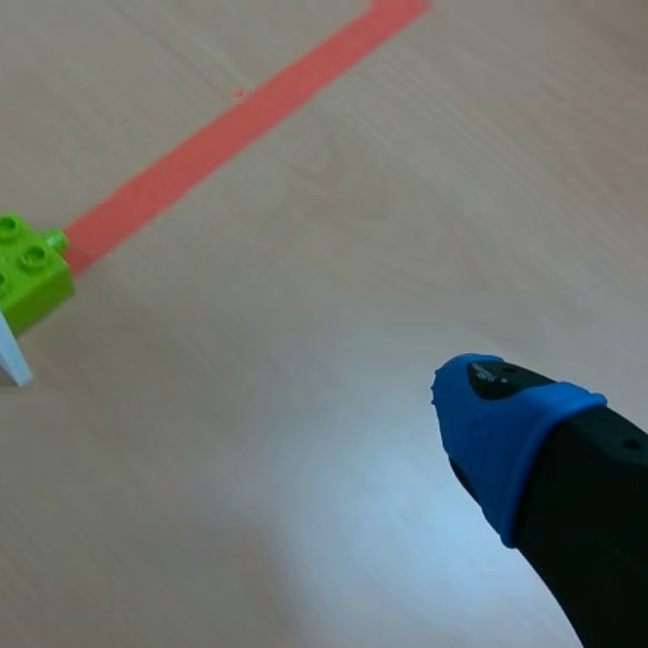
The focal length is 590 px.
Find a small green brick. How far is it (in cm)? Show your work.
Location: (20, 265)
Endpoints: (3, 214), (51, 309)
Apparent span = √((51 − 3)² + (309 − 214)²) = 106 px
Actual span ≈ 3.8 cm
Distance = focal length × actual span / apparent span = 590 × 3.8 / 106 = 21.2 cm
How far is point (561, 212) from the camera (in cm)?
25.8
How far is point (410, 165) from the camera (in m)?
0.260
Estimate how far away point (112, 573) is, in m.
0.184
